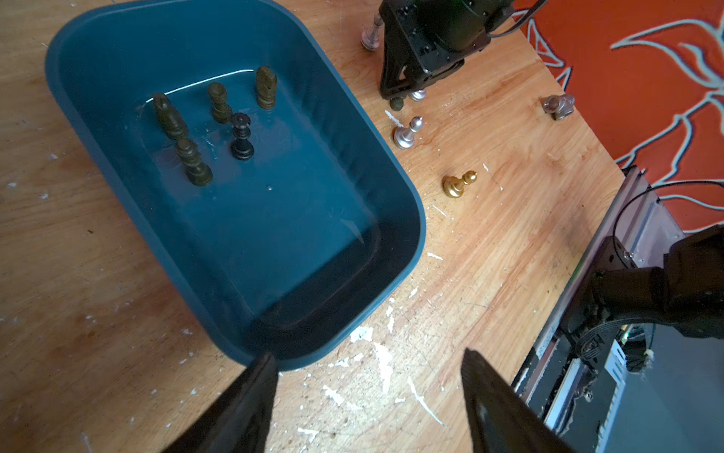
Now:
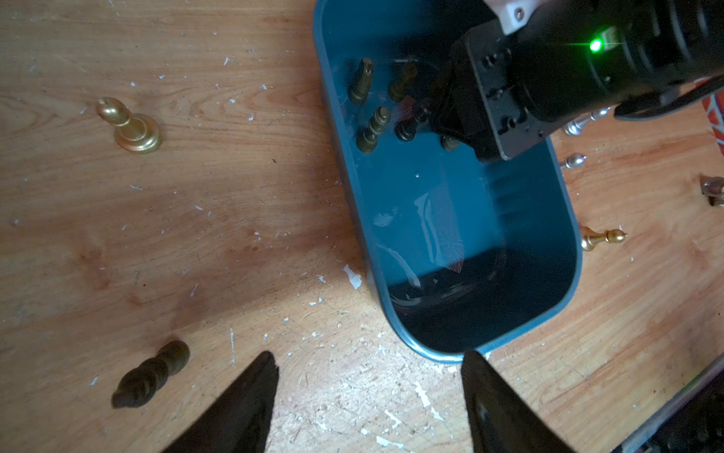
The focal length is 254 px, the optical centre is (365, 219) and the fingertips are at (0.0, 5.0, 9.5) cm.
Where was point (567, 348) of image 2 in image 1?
[464, 288]
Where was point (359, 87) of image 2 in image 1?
[166, 123]
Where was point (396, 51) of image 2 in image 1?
[204, 71]
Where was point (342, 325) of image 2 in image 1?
[225, 367]
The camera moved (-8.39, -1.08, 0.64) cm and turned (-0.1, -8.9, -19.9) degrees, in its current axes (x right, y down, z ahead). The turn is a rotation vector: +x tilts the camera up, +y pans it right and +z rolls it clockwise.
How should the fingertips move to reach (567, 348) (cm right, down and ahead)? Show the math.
In image 1: (464, 288)
Lens distortion: small
Without the rotation = (464, 288) rotated by (0.1, 8.9, 19.9) degrees = (479, 331)
Shift in x = 479 − 567 = -88 px
Pixels from centre = 479 − 365 = 114 px
Depth = (focal length × move right − pixels from centre × move ahead) / shift = (254 × (-8.39) − 114 × 0.64) / (-88) = (-2131.06 − 72.96) / (-88) = -2204.02 / (-88) = 25.0 cm
Right of the camera ≈ 19.9 cm
Down from the camera ≈ 11.9 cm
Offset = (right, down, depth) − fingertips = (19.9, 11.9, 25.0) − (0.0, 5.0, 9.5) = (19.9, 6.9, 15.5) cm
Between the fingers? no
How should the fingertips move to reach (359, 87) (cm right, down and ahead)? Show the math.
In image 1: (166, 123)
Lens distortion: small
Without the rotation = (166, 123) rotated by (0.1, 8.9, 19.9) degrees = (261, 81)
Shift in x = 261 − 359 = -98 px
Pixels from centre = 261 − 365 = -104 px
Depth = (focal length × move right − pixels from centre × move ahead) / shift = (254 × (-8.39) − (-104) × 0.64) / (-98) = (-2131.06 − (-66.56)) / (-98) = -2064.5 / (-98) = 21.1 cm
Right of the camera ≈ -0.5 cm
Down from the camera ≈ -10.3 cm
Offset = (right, down, depth) − fingertips = (-0.5, -10.3, 21.1) − (0.0, 5.0, 9.5) = (-0.5, -15.3, 11.6) cm
Between the fingers? no
